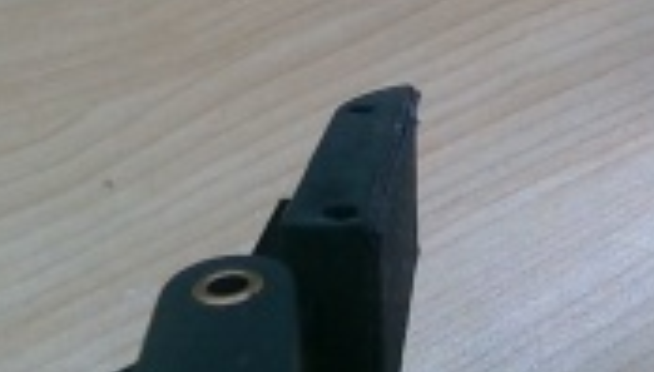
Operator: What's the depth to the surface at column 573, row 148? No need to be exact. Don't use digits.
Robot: Seven inches
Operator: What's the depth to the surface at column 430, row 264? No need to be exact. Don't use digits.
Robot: Seven inches
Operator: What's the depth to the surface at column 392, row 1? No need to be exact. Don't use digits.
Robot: Nine inches
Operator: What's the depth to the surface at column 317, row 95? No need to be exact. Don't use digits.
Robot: Eight inches
